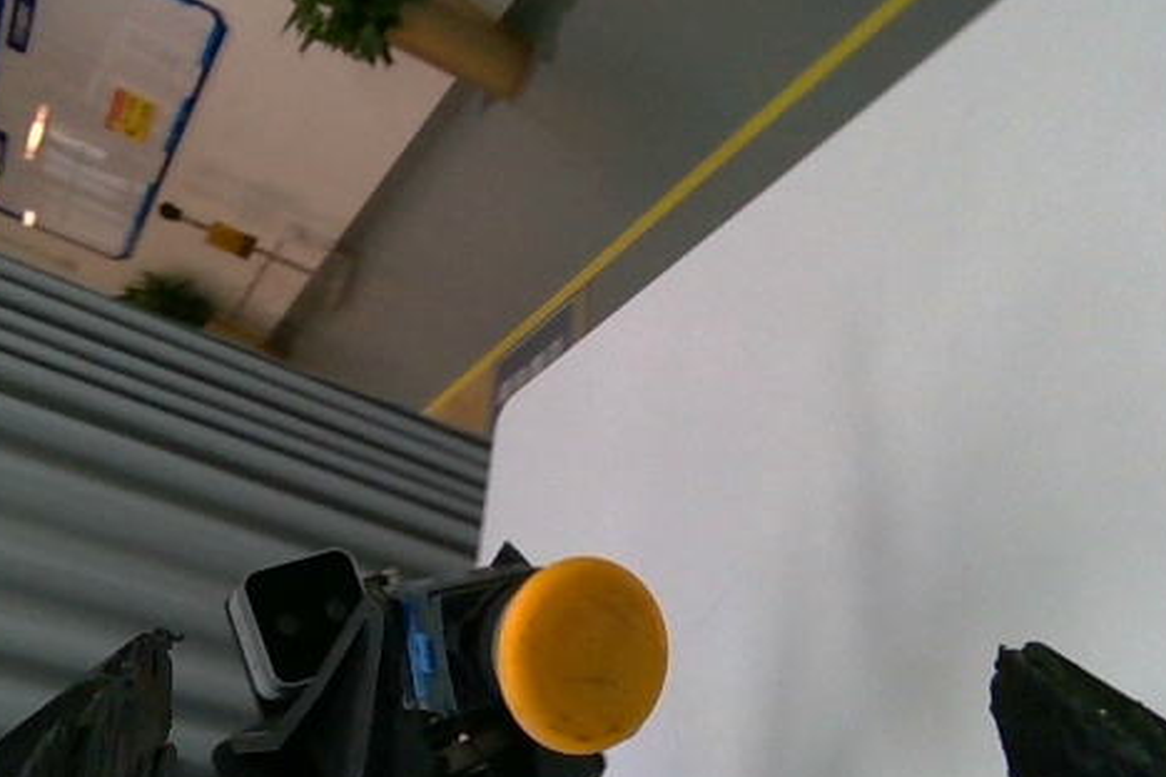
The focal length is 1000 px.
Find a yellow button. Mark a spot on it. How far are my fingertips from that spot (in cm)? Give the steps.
Where the fingertips would meet: pixel (562, 666), depth ≈ 10.0 cm
Yellow button: pixel (584, 651), depth ≈ 16.7 cm
Ahead = object depth - fingertip depth = 16.7 - 10.0 = 6.7 cm
Right of the fingertips ≈ 0.9 cm
Down from the fingertips ≈ 1.2 cm
Distance = √(ahead² + right² + down²) = √(6.7² + 0.9² + 1.2²) = 6.9 cm
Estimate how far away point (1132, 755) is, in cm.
8.0
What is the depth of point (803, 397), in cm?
59.1
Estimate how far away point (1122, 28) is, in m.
0.463
